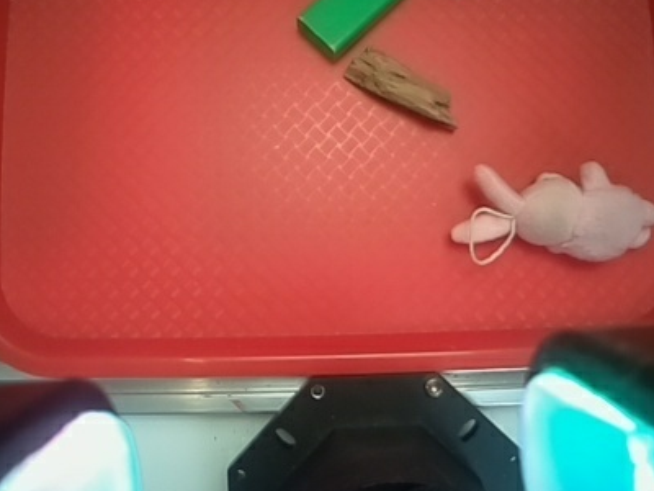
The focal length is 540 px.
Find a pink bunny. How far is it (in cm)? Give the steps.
Pixel: (594, 221)
Edge pixels: (554, 173), (556, 252)
Span in the image = √((556 − 554)² + (252 − 173)²) = 79 px
True span ≈ 4.1 cm
Depth = focal length × true span / span in the image = 540 × 4.1 / 79 = 28.0 cm
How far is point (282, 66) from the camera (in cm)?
30.0
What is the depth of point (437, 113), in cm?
29.2
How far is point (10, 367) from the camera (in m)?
0.285
